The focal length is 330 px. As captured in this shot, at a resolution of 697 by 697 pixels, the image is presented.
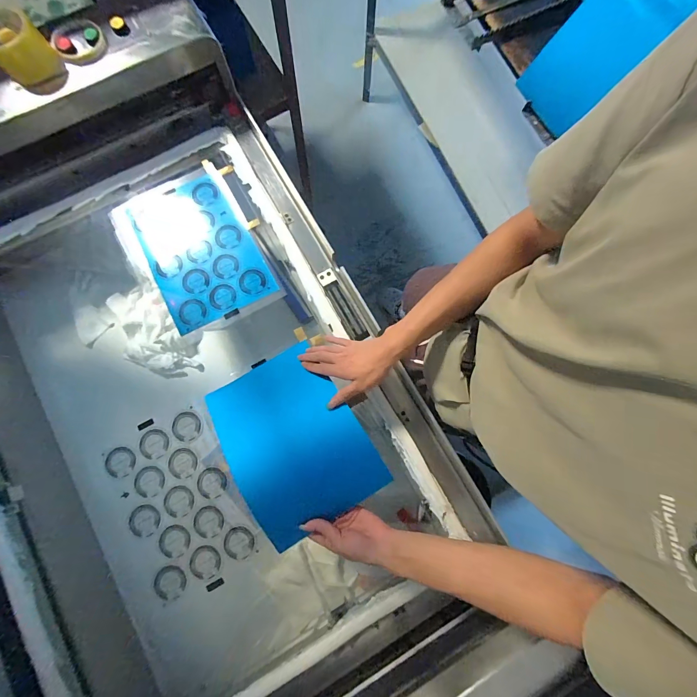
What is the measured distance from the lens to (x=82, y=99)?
1.996 feet

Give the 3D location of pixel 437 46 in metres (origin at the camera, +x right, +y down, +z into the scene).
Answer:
(0.396, -1.349, 1.483)

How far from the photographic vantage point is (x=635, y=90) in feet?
0.751

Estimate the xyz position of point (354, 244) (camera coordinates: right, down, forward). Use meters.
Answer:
(0.031, -0.498, 1.593)

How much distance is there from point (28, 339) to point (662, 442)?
1.200 meters

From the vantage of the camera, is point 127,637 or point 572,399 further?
point 127,637

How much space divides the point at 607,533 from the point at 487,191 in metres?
1.767

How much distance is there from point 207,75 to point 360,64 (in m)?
1.524

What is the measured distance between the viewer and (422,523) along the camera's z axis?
721 millimetres

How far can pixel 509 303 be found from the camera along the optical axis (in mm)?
393

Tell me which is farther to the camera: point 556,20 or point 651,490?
point 556,20

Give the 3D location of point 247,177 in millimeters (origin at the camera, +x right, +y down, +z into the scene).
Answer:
(-213, -362, 702)

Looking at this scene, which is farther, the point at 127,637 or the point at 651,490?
the point at 127,637

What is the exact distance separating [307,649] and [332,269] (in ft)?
2.203

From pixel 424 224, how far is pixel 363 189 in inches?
13.72

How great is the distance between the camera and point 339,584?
70.0 cm

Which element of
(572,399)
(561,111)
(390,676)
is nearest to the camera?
(572,399)

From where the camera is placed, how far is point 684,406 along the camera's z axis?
0.183 meters

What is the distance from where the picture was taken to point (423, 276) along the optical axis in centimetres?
92.8

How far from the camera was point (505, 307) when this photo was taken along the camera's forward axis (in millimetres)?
383

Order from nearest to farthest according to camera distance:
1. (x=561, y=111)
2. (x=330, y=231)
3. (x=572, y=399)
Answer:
(x=572, y=399) < (x=561, y=111) < (x=330, y=231)

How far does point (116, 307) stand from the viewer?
2.639 ft

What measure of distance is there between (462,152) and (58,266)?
170.3 centimetres
